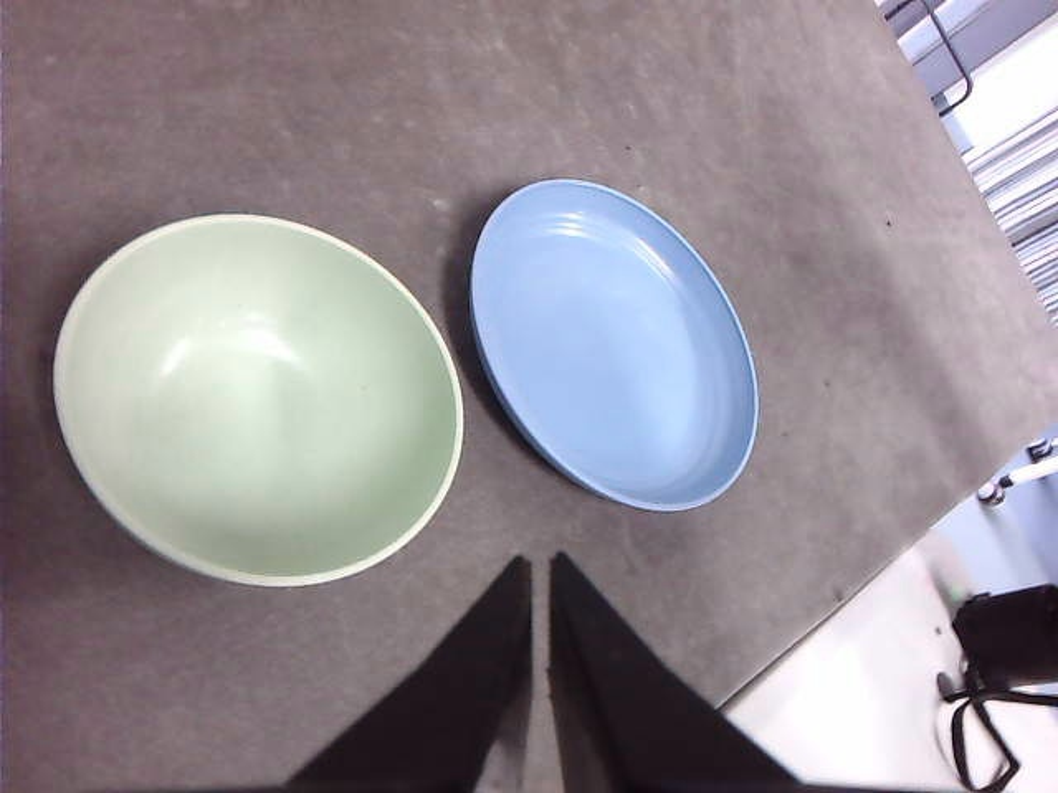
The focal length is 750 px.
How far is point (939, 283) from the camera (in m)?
0.743
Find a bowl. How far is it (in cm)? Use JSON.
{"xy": [258, 403], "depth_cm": 30.6}
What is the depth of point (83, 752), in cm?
23.6
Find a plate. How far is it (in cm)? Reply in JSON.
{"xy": [615, 351], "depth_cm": 43.7}
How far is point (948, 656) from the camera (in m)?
0.506
